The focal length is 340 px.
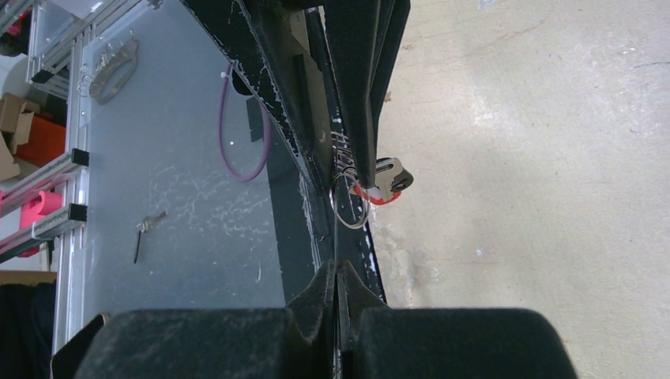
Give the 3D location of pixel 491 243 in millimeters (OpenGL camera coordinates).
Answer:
(132, -44, -302)

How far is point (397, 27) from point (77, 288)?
67.5cm

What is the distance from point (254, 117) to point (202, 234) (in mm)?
170

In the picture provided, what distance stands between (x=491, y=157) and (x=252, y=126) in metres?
0.297

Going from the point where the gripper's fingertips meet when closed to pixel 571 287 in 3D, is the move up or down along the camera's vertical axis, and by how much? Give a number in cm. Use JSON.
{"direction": "down", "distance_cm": 4.8}

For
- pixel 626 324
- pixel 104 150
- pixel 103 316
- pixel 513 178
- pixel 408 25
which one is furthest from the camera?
pixel 104 150

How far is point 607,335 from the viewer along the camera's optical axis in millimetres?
253

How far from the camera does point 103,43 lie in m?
0.690

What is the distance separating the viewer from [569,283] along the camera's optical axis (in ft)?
0.885

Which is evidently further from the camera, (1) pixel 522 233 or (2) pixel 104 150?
(2) pixel 104 150

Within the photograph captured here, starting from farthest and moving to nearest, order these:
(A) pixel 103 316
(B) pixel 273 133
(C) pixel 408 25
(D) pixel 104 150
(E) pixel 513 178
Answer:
(D) pixel 104 150, (A) pixel 103 316, (B) pixel 273 133, (C) pixel 408 25, (E) pixel 513 178

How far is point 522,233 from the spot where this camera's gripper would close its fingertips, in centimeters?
21.3

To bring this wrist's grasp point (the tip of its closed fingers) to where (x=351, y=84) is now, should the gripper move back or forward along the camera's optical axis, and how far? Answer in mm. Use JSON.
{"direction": "back", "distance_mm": 44}

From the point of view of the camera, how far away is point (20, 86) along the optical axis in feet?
6.127

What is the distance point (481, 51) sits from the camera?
0.340m

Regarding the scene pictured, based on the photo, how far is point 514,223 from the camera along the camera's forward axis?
0.971 ft

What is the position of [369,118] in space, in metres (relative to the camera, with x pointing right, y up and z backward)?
(0.010, 0.026, -0.118)

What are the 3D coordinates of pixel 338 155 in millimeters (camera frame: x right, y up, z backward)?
(-1, 17, -149)

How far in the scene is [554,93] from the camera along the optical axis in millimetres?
302

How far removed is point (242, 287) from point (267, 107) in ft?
1.119

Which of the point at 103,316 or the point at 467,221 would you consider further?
the point at 103,316

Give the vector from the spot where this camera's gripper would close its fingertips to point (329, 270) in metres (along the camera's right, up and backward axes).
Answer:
(-0.002, -0.001, 0.027)

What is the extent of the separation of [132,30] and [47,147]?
69.34 inches

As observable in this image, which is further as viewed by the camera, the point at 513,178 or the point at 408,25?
the point at 408,25

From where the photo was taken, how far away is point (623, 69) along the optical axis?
28.1 centimetres

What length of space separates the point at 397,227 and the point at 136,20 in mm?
657

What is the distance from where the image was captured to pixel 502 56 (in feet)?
1.080
